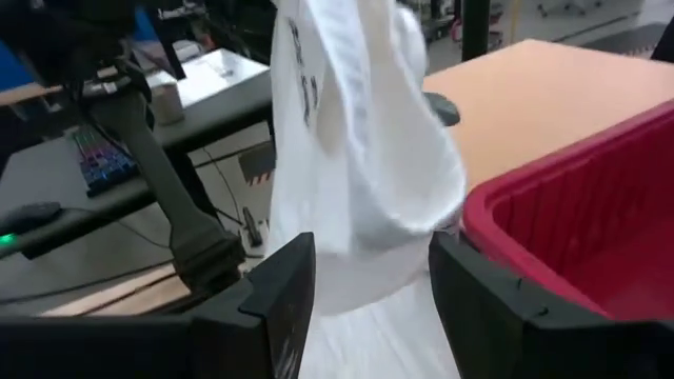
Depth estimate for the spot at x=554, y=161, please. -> 33.5 cm.
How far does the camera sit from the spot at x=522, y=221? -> 34.5 cm.
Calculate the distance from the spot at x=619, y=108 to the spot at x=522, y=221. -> 61.4 cm.
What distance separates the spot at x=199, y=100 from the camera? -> 85.5 cm.
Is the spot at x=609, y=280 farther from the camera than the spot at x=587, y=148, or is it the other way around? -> The spot at x=609, y=280.
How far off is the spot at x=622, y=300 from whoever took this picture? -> 40.9 cm.
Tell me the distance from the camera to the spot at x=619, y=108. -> 73.5 cm.
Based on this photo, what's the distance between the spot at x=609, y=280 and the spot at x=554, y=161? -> 21.4 cm.
